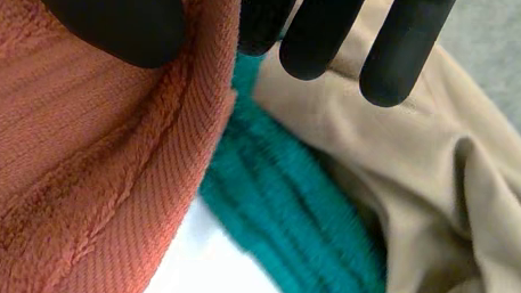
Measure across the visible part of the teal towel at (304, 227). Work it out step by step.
Real size ≈ 5.3 cm
Opposite edges: (256, 259), (348, 199)
Size in pixels = √((348 - 256)² + (259 - 199)²) = 110 px
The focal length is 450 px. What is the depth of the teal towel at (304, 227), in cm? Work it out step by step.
Depth = focal length × real size / size in pixels = 450 × 5.3 / 110 = 21.7 cm
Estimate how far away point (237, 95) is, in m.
0.20
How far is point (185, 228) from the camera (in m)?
0.20
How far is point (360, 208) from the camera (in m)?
0.20
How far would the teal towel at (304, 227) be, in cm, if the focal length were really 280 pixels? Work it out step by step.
Depth = focal length × real size / size in pixels = 280 × 5.3 / 110 = 13.5 cm
